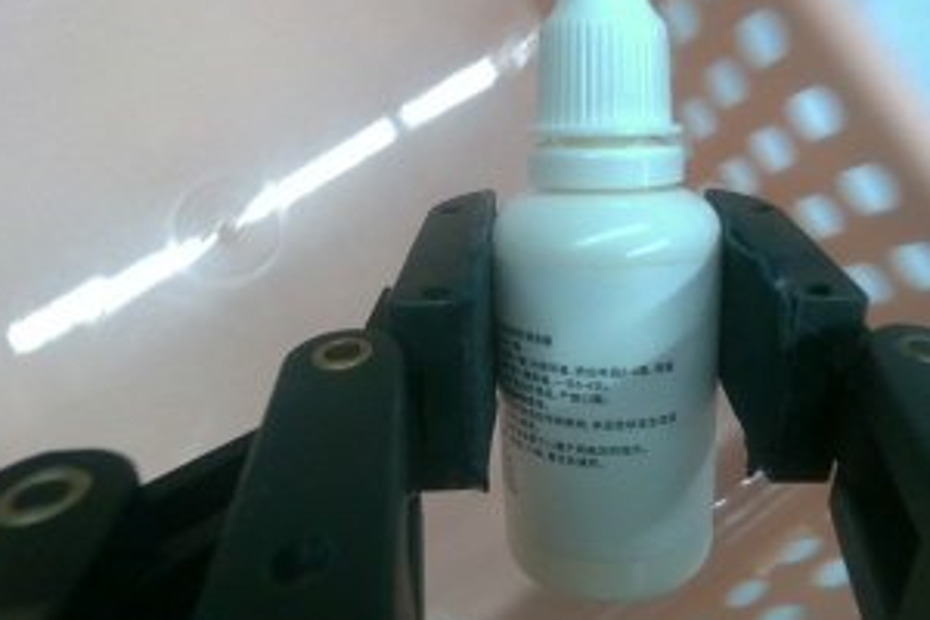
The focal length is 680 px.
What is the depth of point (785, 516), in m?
0.161
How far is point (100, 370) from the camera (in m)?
0.154
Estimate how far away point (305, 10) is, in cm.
17.1
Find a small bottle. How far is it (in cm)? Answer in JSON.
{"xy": [606, 237], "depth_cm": 9.3}
